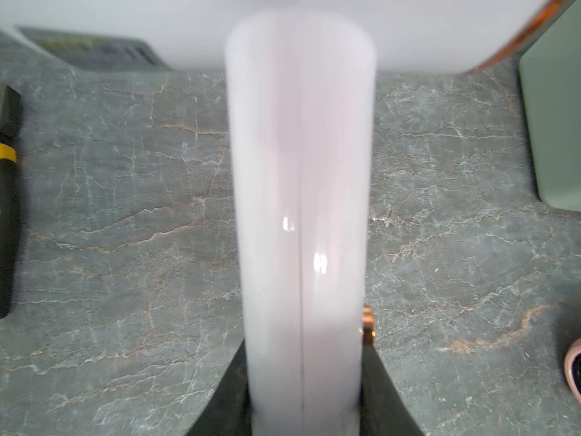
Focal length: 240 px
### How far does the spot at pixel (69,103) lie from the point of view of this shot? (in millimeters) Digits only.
226

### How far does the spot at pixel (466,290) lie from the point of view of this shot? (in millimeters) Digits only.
225

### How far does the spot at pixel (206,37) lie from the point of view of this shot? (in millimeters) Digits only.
50

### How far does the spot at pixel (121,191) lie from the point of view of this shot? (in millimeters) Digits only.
214

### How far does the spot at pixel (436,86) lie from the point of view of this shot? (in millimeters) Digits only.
273

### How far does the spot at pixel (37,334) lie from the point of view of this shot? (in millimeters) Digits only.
188

